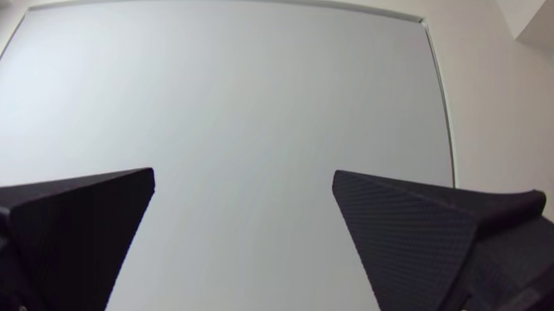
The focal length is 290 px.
Operator: How far away from the viewer does pixel <397, 144> sit?
(1) 77.5 cm
(2) 109.0 cm
Robot: 1
Operator: Give me the range from the camera to pixel <135, 89>.
(1) 156.1 cm
(2) 77.9 cm
(3) 312.6 cm
(4) 38.9 cm
Robot: 2
Operator: What's the 3D distance pixel <173, 195> to pixel <397, 144>?
(1) 62.8 cm
(2) 93.1 cm
Robot: 1
Operator: Which is the far one, pixel <316, 45> or pixel <169, 170>?
(1) pixel <169, 170>
(2) pixel <316, 45>
Robot: 2
Operator: What distance separates pixel <259, 147> from the camera?
(1) 163.1 cm
(2) 355.5 cm
(3) 74.8 cm
(4) 34.3 cm
Robot: 3
Operator: I want to know how far pixel <303, 90> is from the camera.
(1) 80.5 cm
(2) 140.7 cm
Robot: 1
Operator: Tell me the distance between the camera and pixel <173, 195>.
(1) 19.7 cm
(2) 130.9 cm
(3) 37.0 cm
(4) 69.6 cm
Robot: 4
